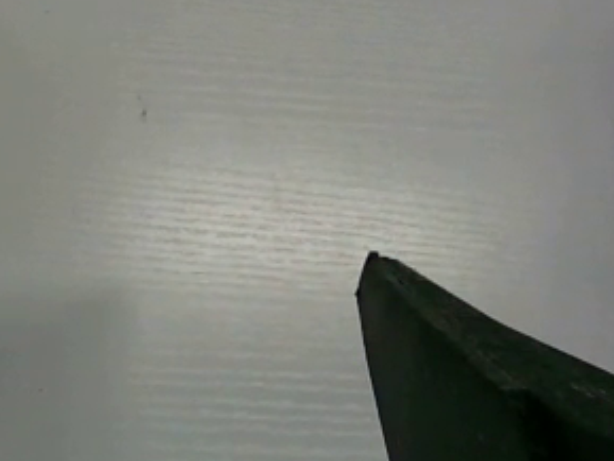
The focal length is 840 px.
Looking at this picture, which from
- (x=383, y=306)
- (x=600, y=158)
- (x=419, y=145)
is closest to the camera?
(x=383, y=306)

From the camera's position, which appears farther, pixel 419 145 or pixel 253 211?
pixel 419 145

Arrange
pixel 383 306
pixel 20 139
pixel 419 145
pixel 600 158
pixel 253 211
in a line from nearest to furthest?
1. pixel 383 306
2. pixel 20 139
3. pixel 253 211
4. pixel 419 145
5. pixel 600 158

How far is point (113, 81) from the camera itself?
262 millimetres

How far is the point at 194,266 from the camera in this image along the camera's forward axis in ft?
0.882

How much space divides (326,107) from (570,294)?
113 mm

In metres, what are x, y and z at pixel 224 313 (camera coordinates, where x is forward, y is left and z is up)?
(0.272, 0.027, -0.027)

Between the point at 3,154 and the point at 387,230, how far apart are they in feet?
0.433

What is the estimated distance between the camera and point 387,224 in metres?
0.295

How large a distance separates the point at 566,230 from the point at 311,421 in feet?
0.388

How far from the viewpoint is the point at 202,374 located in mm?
268

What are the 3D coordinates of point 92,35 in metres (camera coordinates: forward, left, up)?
(0.260, 0.069, 0.063)

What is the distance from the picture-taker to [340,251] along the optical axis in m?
0.288

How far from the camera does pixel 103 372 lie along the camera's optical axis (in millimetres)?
257

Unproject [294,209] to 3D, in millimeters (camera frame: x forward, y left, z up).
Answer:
(283, 5, 7)

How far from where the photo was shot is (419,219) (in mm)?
299

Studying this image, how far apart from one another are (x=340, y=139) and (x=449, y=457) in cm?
19.1

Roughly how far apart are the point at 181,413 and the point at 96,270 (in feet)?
0.172

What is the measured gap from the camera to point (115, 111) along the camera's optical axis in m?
0.262

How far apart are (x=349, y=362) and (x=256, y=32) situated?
0.115m

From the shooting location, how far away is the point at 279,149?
282mm

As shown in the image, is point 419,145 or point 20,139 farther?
point 419,145

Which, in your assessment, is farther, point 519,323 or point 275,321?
point 519,323
